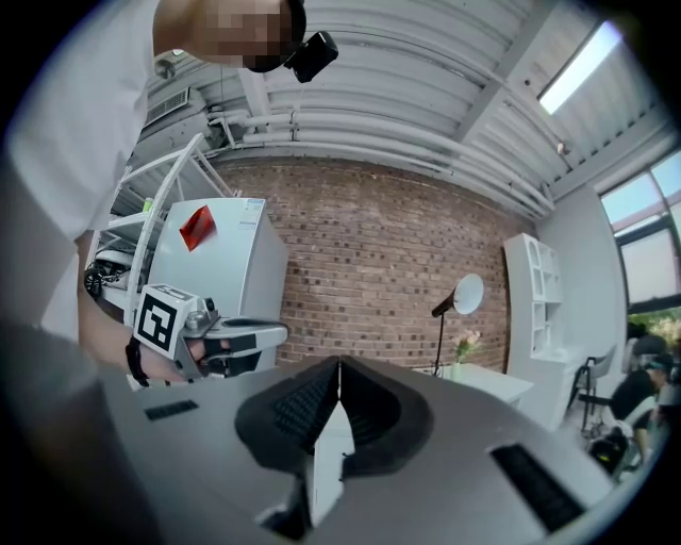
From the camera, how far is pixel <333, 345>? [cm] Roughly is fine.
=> 104 cm
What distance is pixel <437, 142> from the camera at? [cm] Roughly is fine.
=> 102 cm
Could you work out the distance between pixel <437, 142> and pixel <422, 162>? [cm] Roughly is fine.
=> 25 cm
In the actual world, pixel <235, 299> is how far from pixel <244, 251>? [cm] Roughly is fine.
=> 17 cm
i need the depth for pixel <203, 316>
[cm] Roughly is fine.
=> 17 cm
